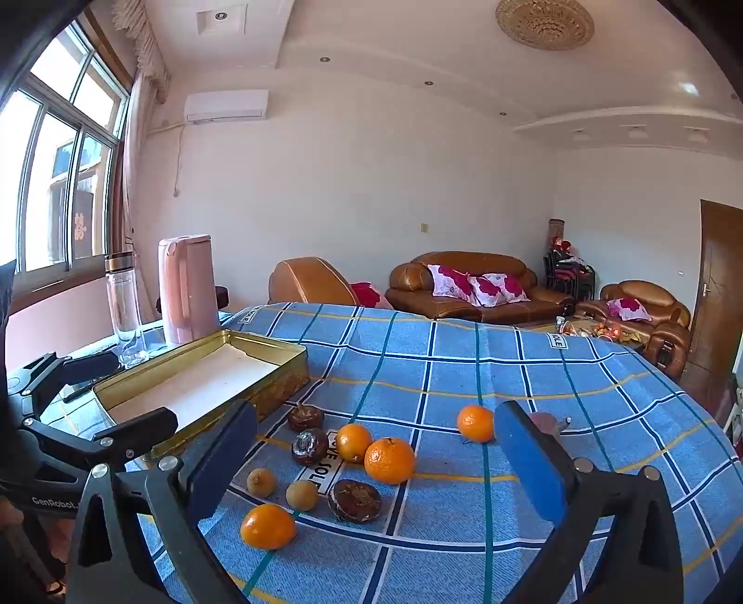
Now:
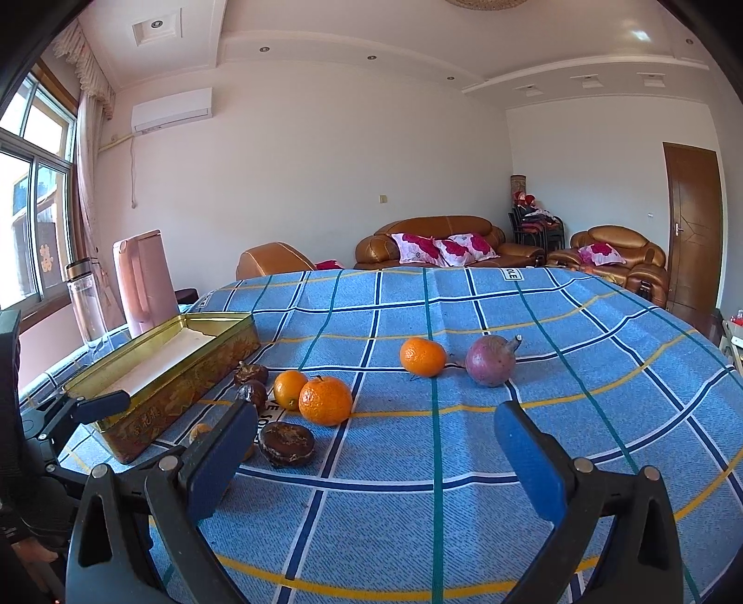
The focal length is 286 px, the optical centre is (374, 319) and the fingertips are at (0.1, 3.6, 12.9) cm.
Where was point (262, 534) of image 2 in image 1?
[330, 585]
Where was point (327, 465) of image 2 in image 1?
[391, 524]
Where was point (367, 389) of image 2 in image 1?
[423, 448]
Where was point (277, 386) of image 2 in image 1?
[342, 439]
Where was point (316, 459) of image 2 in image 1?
[381, 516]
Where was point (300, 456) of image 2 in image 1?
[371, 517]
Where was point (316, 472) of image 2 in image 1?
[381, 530]
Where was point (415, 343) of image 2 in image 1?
[474, 411]
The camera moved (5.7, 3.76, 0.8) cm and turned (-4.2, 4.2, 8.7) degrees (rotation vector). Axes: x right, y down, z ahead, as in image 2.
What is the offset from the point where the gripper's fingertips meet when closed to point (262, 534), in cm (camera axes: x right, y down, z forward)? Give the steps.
Same point in image 1: (330, 585)
Lens distortion: too large to triangulate
Estimated depth ≈ 12.9 cm
Right of the camera ≈ -7.0 cm
Down from the camera ≈ 13.3 cm
Offset = (right, down, depth) − fingertips = (-7.0, 13.3, 12.9) − (0.1, 3.6, 12.9) = (-7.1, 9.7, 0.0) cm
If I closed now, would that point be between the fingertips? no
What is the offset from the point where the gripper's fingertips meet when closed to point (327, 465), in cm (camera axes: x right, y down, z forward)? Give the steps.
Same point in image 1: (391, 524)
Lens distortion: too large to triangulate
Estimated depth ≈ 18.7 cm
Right of the camera ≈ -3.5 cm
Down from the camera ≈ 10.6 cm
Offset = (right, down, depth) − fingertips = (-3.5, 10.6, 18.7) − (0.1, 3.6, 12.9) = (-3.6, 7.0, 5.8) cm
If I closed now, would that point be between the fingertips? no
